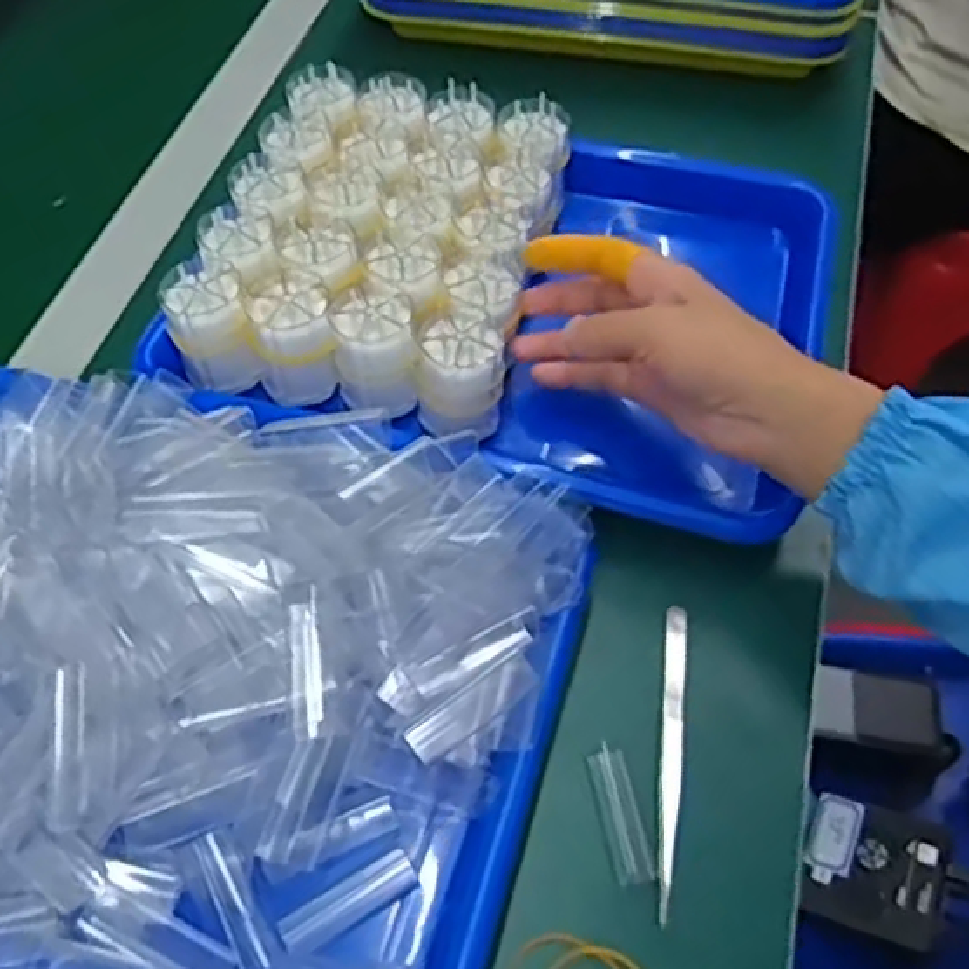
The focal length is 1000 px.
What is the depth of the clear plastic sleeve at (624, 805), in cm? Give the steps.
Opposite edges: (601, 744), (639, 884)
Physical span ≈ 6.0 cm
Span in pixels = sqrt((639 - 601)^2 + (884 - 744)^2) = 145 px
Depth = focal length * physical span / span in pixels = 1000 * 6.0 / 145 = 41.4 cm
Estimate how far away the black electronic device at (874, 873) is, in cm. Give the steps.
Opposite edges: (803, 854), (947, 892)
Physical span ≈ 9.0 cm
Span in pixels = sqrt((947 - 803)^2 + (892 - 854)^2) = 149 px
Depth = focal length * physical span / span in pixels = 1000 * 9.0 / 149 = 60.4 cm
